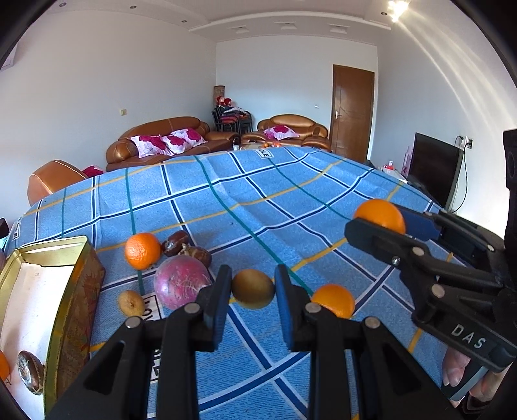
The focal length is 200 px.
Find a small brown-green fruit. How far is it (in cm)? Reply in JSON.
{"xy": [252, 286], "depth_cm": 11.0}
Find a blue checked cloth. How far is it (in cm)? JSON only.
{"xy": [246, 200], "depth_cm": 34.9}
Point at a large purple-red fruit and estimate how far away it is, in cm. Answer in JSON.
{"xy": [182, 281], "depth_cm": 14.8}
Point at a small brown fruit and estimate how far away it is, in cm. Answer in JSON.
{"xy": [131, 302], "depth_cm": 14.5}
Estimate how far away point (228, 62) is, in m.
3.379
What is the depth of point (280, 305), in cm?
9.1
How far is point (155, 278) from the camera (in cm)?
15.0
